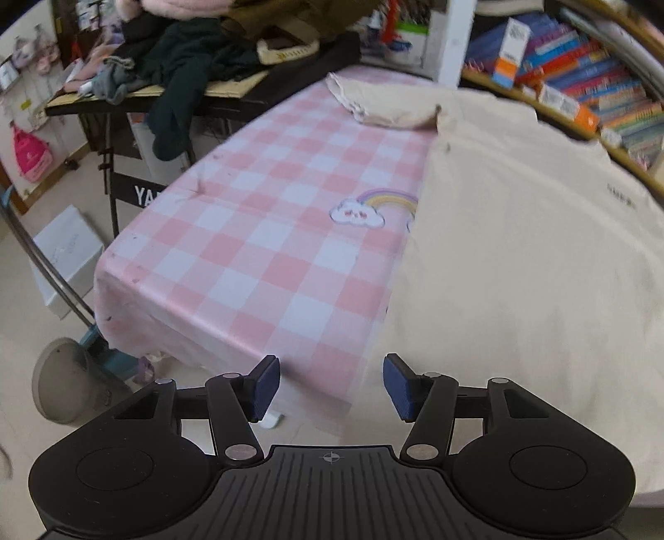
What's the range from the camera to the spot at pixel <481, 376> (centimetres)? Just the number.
16.7
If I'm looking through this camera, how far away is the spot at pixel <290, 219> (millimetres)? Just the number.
233
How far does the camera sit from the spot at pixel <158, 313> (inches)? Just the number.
7.6
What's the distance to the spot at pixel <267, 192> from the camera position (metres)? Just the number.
0.251
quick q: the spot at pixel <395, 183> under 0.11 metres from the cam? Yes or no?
no
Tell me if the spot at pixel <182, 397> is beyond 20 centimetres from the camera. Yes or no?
no
